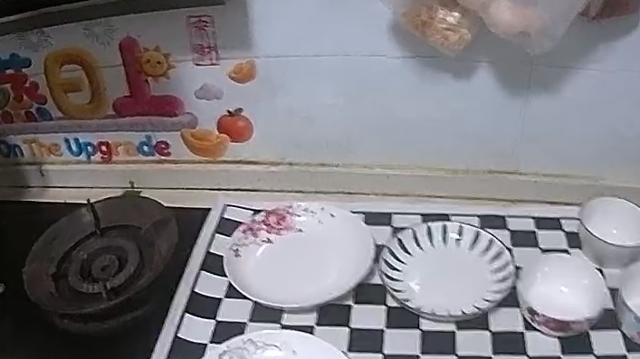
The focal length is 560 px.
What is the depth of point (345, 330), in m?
0.665
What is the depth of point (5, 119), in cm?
82.6
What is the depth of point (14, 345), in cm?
62.1
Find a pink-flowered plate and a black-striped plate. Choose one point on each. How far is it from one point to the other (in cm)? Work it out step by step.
Pink-flowered plate: at (299, 254), depth ≈ 76.8 cm
Black-striped plate: at (448, 272), depth ≈ 73.8 cm
Offset across the image ≈ 20.6 cm
Depth offset = 76.8 - 73.8 = 3.0 cm
Distance = sqrt(offset across the image^2 + depth offset^2) = sqrt(20.6^2 + 3.0^2) = 20.8 cm
